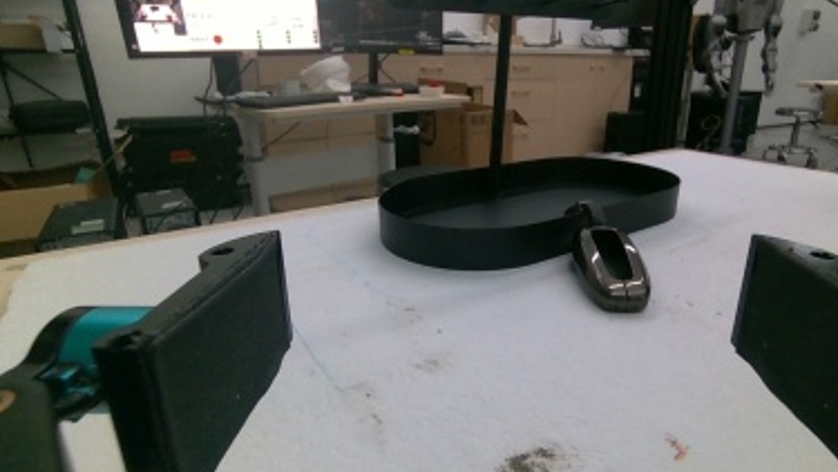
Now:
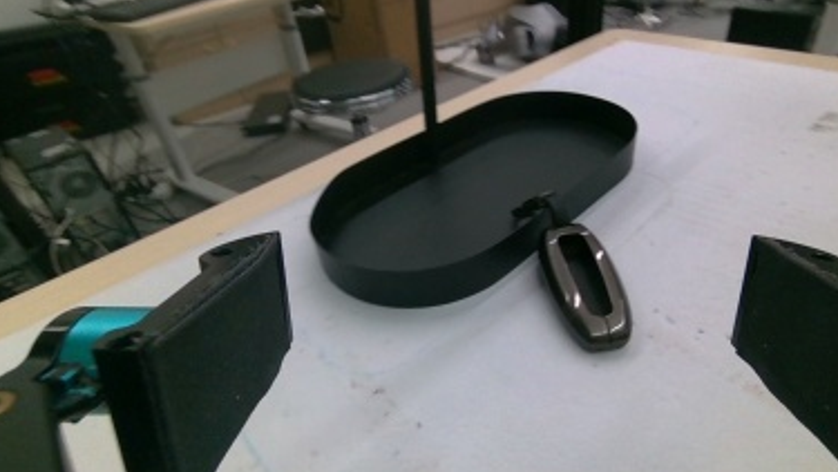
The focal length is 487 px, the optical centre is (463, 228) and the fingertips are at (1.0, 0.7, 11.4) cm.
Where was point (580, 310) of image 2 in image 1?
[602, 275]
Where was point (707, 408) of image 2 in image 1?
[714, 357]
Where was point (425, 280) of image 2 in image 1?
[468, 243]
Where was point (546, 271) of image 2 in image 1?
[577, 259]
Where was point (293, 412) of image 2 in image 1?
[333, 311]
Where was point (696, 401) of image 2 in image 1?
[704, 352]
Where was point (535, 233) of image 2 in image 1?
[571, 231]
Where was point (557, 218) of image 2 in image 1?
[593, 220]
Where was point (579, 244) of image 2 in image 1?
[611, 240]
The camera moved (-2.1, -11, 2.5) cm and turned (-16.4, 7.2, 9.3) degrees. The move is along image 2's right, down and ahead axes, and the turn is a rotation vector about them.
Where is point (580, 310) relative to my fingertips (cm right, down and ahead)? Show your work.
Same point in image 1: (602, 275)
Lens distortion: small
With the camera's turn undone = (602, 275) rotated by (16.4, -7.2, -9.3) degrees = (534, 117)
Disparity in y = 117 - 310 = -193 px
Pixels from centre = 117 - 228 = -111 px
Depth = (focal length × move down - pixels from centre × move ahead) / disparity = (487 × (-11) - (-111) × 2.5) / (-193) = (-5357 - (-277.5)) / (-193) = -5079.5 / (-193) = 26.3 cm
Right of the camera = (x - centre x) × depth / focal length = (580 - 463) × 26.3 / 487 = 6.3 cm
Down from the camera = (y - centre y) × depth / focal length = (310 - 228) × 26.3 / 487 = 4.4 cm
Offset = (right, down, depth) - fingertips = (6.3, 4.4, 26.3) - (1.0, 0.7, 11.4) = (5.3, 3.7, 14.9) cm
Would the fingertips close on that exact spot? no
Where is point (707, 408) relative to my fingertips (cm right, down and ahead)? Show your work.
Same point in image 1: (714, 357)
Lens distortion: small
With the camera's turn undone = (714, 357) rotated by (16.4, -7.2, -9.3) degrees = (642, 178)
Disparity in y = 178 - 408 = -230 px
Pixels from centre = 178 - 228 = -50 px
Depth = (focal length × move down - pixels from centre × move ahead) / disparity = (487 × (-11) - (-50) × 2.5) / (-230) = (-5357 - (-125)) / (-230) = -5232 / (-230) = 22.7 cm
Right of the camera ≈ 11.5 cm
Down from the camera ≈ 8.5 cm
Offset = (right, down, depth) - fingertips = (11.5, 8.5, 22.7) - (1.0, 0.7, 11.4) = (10.5, 7.8, 11.3) cm
Would the fingertips close on that exact spot? no
